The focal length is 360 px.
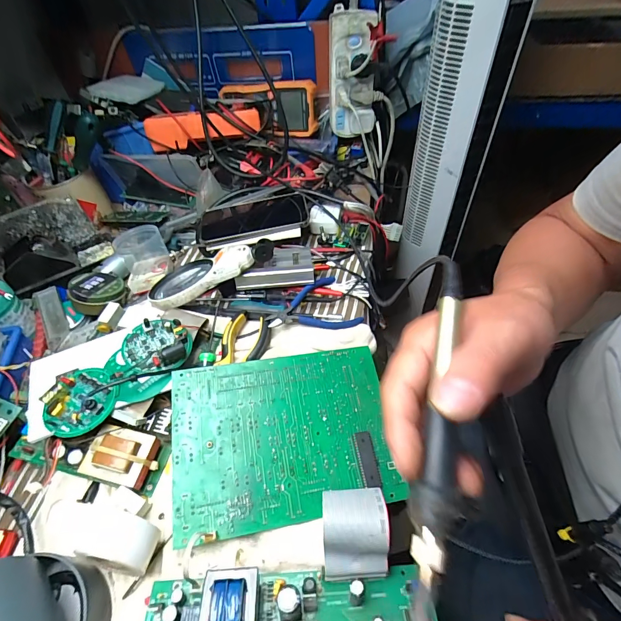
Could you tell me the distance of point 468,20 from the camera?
1.749ft

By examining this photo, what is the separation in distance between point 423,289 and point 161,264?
2.113 ft

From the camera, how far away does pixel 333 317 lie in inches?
18.75

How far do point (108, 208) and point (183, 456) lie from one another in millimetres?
466

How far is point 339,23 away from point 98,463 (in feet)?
2.223

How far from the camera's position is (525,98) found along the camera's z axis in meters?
0.695

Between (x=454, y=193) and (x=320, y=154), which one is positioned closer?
(x=320, y=154)

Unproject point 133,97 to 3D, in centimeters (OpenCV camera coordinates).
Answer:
(-29.9, -36.0, 61.2)

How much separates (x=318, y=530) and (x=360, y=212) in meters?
0.452

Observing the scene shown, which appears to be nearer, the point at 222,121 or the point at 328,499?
the point at 328,499

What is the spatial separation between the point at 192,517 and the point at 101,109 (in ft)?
1.958

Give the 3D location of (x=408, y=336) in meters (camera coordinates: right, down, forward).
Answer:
(0.059, 0.016, 0.216)

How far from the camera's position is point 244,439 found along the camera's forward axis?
35.5 centimetres

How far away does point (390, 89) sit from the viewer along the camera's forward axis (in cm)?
74.8

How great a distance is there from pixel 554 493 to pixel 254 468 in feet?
0.919

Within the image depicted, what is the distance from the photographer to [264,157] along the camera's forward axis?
23.71 inches

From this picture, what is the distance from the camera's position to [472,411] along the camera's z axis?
0.161m

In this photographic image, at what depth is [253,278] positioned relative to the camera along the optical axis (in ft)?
1.550

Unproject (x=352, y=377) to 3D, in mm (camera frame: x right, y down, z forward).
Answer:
(47, 74, 401)

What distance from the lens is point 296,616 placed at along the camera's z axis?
0.880 feet

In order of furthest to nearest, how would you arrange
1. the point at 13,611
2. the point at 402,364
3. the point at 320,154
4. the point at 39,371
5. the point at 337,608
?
the point at 320,154 → the point at 39,371 → the point at 337,608 → the point at 13,611 → the point at 402,364

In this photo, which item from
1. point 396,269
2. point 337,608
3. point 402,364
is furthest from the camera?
point 396,269

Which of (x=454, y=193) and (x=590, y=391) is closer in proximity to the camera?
(x=590, y=391)
